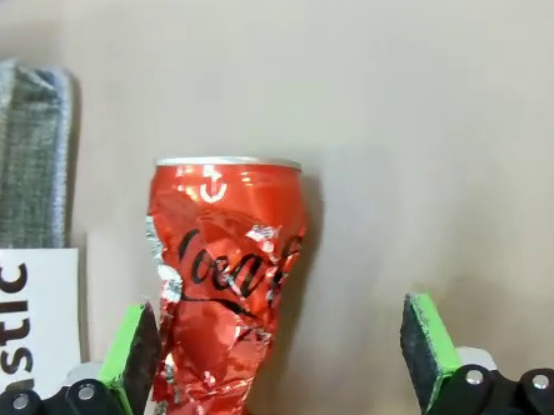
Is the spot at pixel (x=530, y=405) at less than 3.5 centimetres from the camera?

no

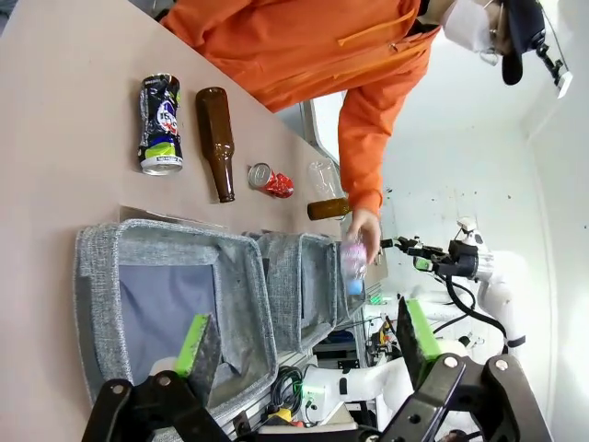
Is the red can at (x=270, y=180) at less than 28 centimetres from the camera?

no

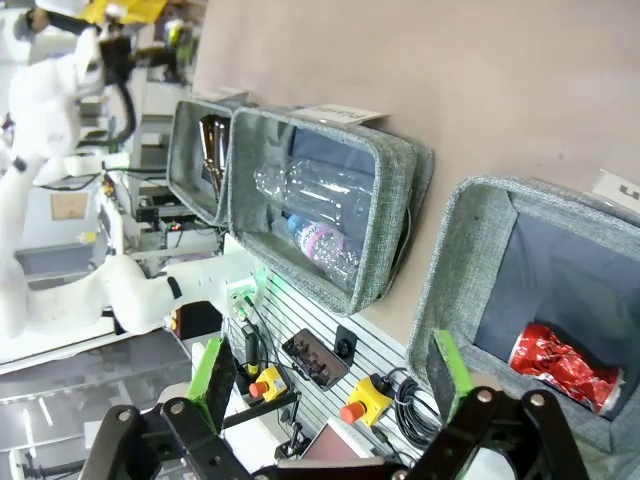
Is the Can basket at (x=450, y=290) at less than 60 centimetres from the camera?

yes

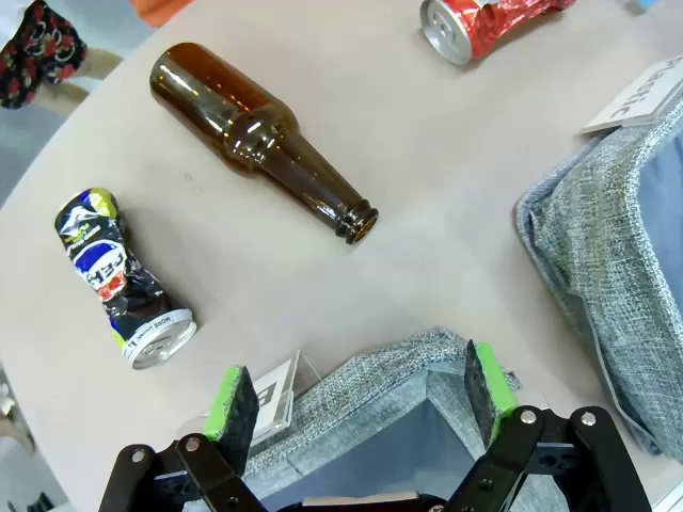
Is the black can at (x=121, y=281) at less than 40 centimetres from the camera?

yes

